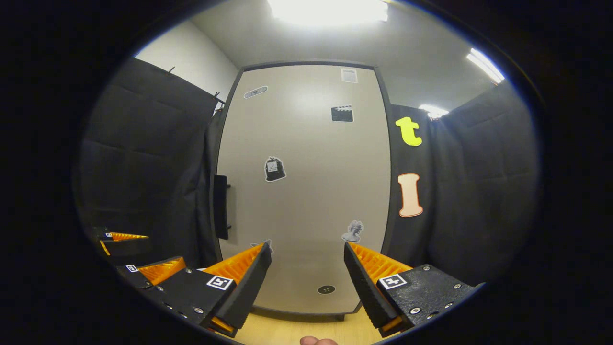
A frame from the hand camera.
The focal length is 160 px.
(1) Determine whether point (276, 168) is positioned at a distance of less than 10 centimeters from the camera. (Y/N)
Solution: N.
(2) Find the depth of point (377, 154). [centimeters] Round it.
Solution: Roughly 27 centimeters from the viewpoint.
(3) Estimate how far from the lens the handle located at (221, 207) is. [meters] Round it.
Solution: Depth: 0.27 meters.
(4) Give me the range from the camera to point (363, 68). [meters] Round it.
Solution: I'd say 0.28 meters.
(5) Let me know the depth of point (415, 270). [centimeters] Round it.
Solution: About 6 centimeters from the camera.
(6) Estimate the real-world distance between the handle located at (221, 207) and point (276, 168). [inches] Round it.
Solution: That's roughly 6 inches.
